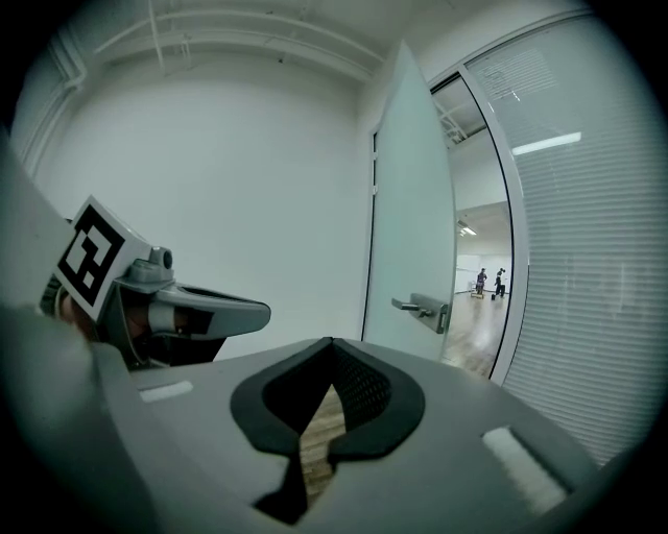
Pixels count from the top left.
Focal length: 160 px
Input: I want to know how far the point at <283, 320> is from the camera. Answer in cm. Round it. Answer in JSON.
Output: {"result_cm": 107}
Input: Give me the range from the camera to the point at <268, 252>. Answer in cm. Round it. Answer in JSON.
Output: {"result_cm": 103}
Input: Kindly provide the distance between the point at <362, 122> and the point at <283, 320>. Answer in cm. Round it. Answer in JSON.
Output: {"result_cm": 192}
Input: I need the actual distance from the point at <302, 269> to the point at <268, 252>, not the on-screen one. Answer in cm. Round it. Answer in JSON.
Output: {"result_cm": 26}
